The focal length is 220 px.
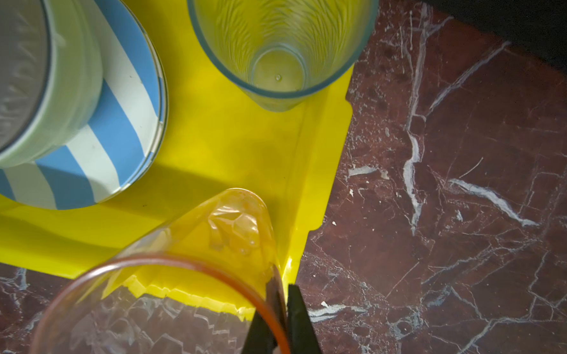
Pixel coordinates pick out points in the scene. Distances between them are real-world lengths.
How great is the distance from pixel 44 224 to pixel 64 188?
3.4 cm

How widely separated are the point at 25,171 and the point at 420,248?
1.411ft

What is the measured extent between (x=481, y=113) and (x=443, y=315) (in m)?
0.241

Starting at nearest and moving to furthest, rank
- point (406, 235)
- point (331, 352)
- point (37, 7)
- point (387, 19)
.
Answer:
point (37, 7) < point (387, 19) < point (406, 235) < point (331, 352)

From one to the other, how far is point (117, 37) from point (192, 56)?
0.063 m

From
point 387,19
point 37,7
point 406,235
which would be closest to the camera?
point 37,7

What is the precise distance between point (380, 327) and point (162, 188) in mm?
318

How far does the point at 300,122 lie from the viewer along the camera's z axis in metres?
0.237

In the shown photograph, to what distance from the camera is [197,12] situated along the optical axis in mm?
91

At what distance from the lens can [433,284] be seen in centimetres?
28.2

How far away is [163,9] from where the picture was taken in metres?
0.210

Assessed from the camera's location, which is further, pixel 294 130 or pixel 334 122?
pixel 294 130

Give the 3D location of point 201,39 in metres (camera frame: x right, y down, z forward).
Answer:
(-0.036, -0.056, 0.092)

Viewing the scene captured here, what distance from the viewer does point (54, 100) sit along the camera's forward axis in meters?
0.129

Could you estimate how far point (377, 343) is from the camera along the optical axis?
0.292m

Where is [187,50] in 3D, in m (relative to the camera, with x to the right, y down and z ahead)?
(-0.100, -0.124, 0.219)

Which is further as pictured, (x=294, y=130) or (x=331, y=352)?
(x=331, y=352)

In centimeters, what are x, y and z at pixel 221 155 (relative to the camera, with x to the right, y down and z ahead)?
(-7.0, -2.3, 23.9)

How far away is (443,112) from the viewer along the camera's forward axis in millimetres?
248

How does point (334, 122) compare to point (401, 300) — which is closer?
point (334, 122)

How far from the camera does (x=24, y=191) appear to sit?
20.0 cm

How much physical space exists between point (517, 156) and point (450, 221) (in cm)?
10.3

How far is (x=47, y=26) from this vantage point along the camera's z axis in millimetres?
117
